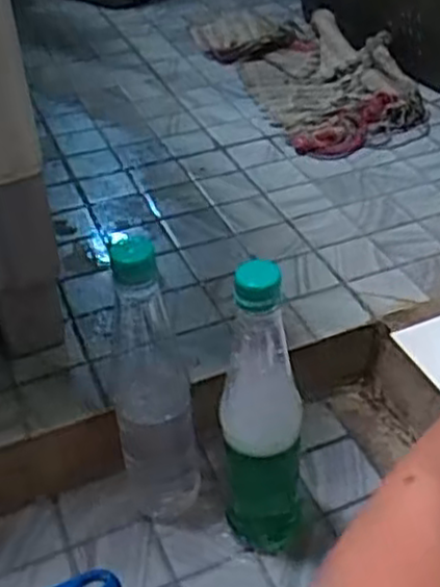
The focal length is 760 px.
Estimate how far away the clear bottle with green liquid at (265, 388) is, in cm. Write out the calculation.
Edges: (261, 259), (259, 552)
Physical size ≈ 21.5 cm
Apparent size = √((261 − 259)² + (552 − 259)²) = 293 px
Depth = focal length × physical size ÷ apparent size = 760 × 21.5 ÷ 293 = 55.8 cm
